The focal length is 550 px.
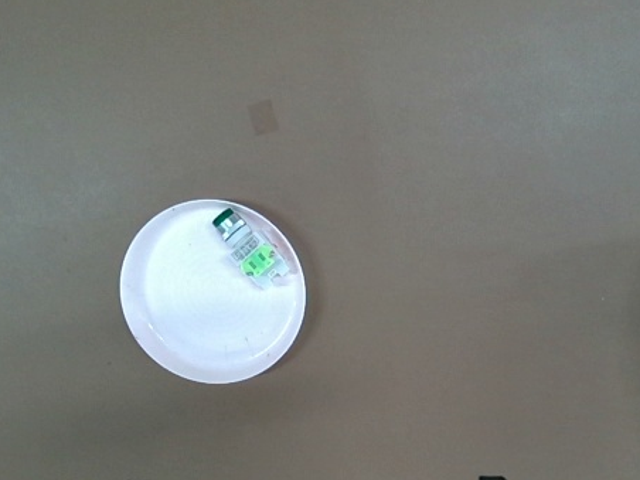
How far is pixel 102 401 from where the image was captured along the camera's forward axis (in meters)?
0.584

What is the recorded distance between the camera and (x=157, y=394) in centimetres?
57.7

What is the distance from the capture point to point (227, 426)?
57.4 cm

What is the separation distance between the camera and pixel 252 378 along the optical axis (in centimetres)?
56.7

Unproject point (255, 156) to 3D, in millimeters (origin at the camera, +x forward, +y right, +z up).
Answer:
(544, -62, 80)

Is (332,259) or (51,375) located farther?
(51,375)

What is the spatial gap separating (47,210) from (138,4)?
219mm

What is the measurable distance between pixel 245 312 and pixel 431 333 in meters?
0.189

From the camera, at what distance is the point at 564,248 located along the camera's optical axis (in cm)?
52.3

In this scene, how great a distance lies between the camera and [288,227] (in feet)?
1.797

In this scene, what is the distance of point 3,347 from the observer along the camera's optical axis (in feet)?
1.933

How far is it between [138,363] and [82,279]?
10.2 centimetres

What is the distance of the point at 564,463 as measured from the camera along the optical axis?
0.542m

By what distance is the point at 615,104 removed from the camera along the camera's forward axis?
50.8 centimetres

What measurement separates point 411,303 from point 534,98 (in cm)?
22.7

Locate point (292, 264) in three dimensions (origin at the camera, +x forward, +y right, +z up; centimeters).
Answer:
(53.6, -2.6, -2.4)

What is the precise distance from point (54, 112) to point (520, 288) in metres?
0.489

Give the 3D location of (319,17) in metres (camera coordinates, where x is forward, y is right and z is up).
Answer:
(0.527, 0.000, 0.206)

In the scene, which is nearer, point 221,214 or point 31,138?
point 221,214

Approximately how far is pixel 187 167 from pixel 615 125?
41.2 centimetres

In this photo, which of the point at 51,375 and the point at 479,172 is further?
the point at 51,375
